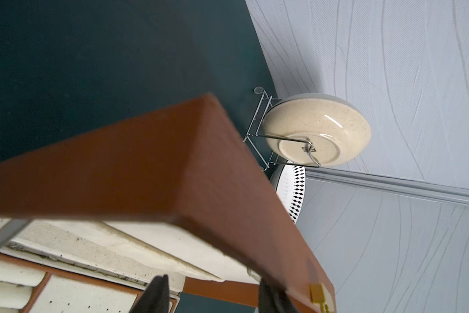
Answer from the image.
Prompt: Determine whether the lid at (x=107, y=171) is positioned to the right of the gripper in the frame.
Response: No.

